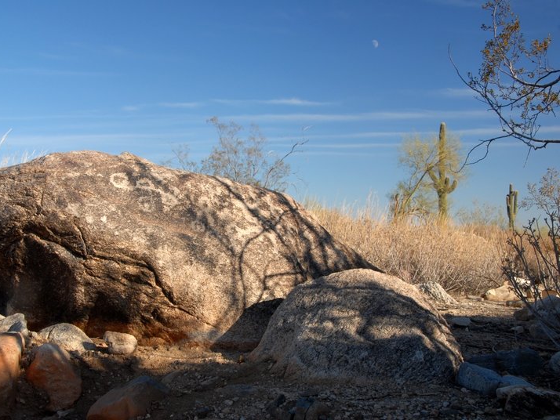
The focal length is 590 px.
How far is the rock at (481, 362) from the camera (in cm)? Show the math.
Edges: (466, 359), (498, 370)
Physical span ~ 23.0 cm
Apparent span = sqrt((498 - 466)**2 + (370 - 359)**2) = 34 px
Depth = focal length * physical span / apparent span = 590 * 23.0 / 34 = 399.1 cm
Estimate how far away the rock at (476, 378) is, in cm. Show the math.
Edges: (457, 372), (499, 386)
Physical span ~ 26.4 cm
Apparent span = sqrt((499 - 457)**2 + (386 - 372)**2) = 44 px
Depth = focal length * physical span / apparent span = 590 * 26.4 / 44 = 354.0 cm
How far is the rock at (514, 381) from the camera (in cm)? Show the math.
Edges: (500, 384), (532, 384)
Physical span ~ 18.4 cm
Apparent span = 532 - 500 = 32 px
Depth = focal length * physical span / apparent span = 590 * 18.4 / 32 = 339.2 cm
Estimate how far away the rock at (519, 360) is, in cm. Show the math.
Edges: (499, 364), (543, 360)
Physical span ~ 29.4 cm
Apparent span = sqrt((543 - 499)**2 + (364 - 360)**2) = 44 px
Depth = focal length * physical span / apparent span = 590 * 29.4 / 44 = 394.2 cm
